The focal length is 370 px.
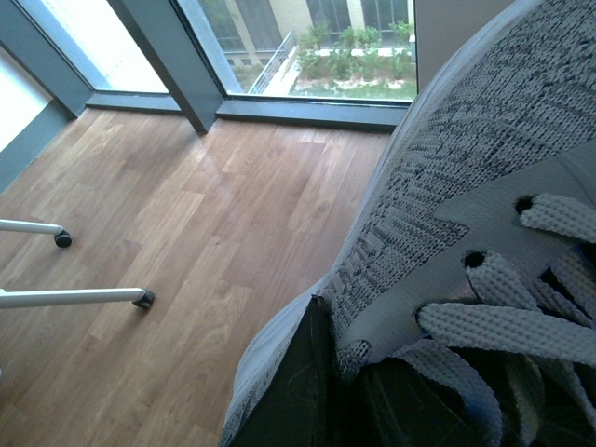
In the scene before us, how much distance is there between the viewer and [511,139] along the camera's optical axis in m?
0.07

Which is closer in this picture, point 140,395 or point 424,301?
point 424,301

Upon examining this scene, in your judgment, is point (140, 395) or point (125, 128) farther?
point (125, 128)

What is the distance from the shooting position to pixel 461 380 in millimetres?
73

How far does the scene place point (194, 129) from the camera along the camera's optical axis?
1380mm

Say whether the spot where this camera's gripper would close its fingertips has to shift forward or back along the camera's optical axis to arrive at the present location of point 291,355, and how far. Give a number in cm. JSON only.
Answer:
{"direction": "back", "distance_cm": 2.9}

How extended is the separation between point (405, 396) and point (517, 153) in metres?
0.05

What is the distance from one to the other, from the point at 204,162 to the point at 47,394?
0.78 meters

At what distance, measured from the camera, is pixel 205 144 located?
1.30 meters

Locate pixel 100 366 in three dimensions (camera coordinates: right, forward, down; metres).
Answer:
(-0.487, 0.906, 0.339)

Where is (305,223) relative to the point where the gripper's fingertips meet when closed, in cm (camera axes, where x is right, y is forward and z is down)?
(1.1, 86.0, -3.3)

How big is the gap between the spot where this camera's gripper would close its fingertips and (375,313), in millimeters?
29

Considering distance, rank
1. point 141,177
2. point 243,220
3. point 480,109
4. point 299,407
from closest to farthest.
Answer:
point 299,407 → point 480,109 → point 243,220 → point 141,177

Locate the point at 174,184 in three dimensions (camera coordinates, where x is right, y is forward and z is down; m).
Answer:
(-0.408, 1.226, -0.144)

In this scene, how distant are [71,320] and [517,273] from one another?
46.88 inches

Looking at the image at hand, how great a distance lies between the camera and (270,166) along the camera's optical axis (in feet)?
3.73

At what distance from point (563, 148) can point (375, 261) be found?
4.1cm

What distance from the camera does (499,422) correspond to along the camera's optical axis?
76mm

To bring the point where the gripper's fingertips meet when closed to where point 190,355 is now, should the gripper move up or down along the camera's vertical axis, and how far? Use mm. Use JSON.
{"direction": "down", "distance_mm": 268}

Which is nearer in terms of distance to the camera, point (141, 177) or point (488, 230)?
point (488, 230)

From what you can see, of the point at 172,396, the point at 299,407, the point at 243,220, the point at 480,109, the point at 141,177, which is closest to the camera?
the point at 299,407

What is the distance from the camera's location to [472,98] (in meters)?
0.09

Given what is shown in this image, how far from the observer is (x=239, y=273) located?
934 mm

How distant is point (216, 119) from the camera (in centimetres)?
134.2

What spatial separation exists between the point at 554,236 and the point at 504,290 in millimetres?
14

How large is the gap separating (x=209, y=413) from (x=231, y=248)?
0.40m

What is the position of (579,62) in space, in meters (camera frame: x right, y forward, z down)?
(0.057, 0.074, -0.033)
